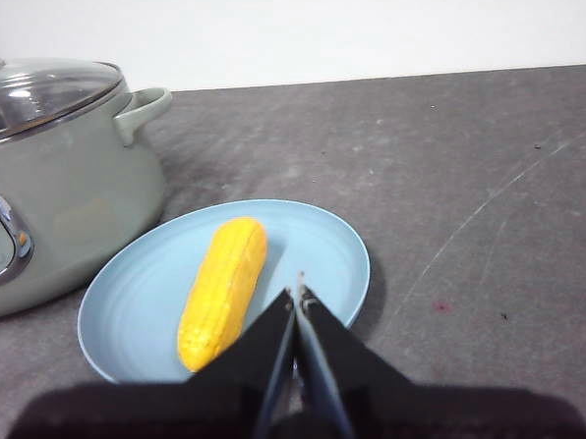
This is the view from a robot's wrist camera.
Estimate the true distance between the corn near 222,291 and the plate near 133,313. ~8.5 centimeters
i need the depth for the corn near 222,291 The corn near 222,291 sits about 28.3 centimeters away.
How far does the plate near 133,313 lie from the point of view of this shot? Looks like 32.4 centimeters.
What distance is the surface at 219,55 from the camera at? I'd say 79.9 centimeters.
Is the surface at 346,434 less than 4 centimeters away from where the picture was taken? no
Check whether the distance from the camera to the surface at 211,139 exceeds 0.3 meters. yes
